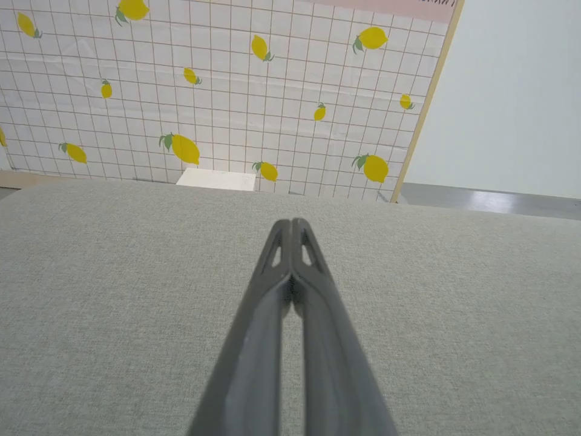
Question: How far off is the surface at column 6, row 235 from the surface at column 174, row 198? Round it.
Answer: Approximately 19 cm.

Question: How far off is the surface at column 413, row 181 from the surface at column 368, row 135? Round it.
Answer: Approximately 40 cm.

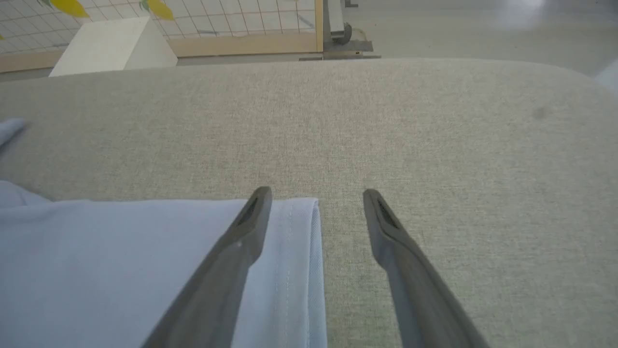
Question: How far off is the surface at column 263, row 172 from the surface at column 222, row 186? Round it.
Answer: Approximately 3 cm.

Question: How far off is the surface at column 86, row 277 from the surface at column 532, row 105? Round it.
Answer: Approximately 36 cm.

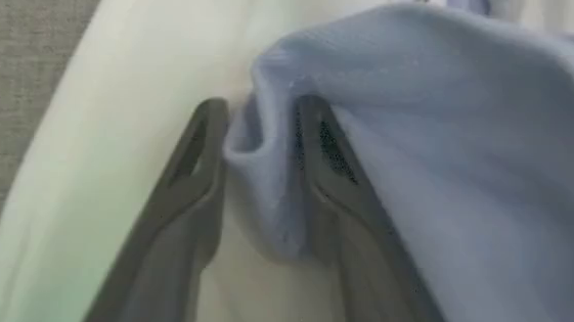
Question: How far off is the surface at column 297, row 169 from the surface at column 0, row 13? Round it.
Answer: Approximately 8 cm.

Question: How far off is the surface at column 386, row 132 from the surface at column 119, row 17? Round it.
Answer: Approximately 6 cm.

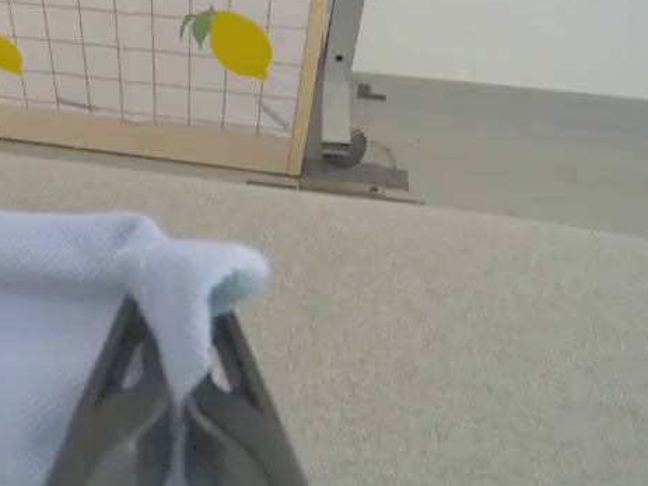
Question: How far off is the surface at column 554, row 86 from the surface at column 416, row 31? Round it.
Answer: Approximately 22 cm.

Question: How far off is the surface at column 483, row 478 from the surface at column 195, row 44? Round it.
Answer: Approximately 72 cm.

